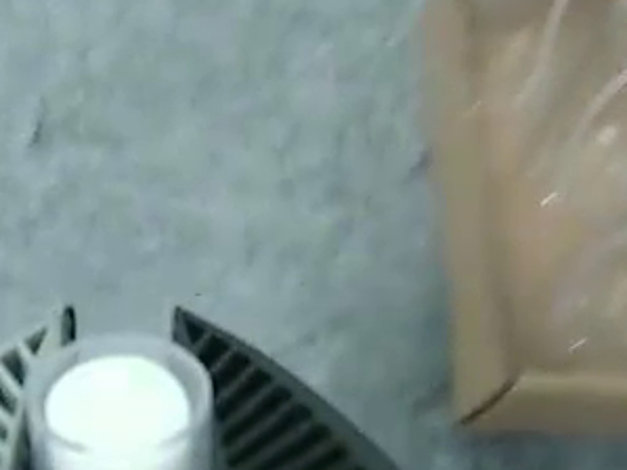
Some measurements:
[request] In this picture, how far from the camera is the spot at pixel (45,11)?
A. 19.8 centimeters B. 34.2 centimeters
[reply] B
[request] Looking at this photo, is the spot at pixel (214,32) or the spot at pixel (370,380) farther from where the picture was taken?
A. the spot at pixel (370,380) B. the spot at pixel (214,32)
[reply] B
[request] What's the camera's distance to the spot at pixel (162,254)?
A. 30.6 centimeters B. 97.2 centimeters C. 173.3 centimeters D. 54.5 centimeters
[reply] A
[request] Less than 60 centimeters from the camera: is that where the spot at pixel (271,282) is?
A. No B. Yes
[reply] B
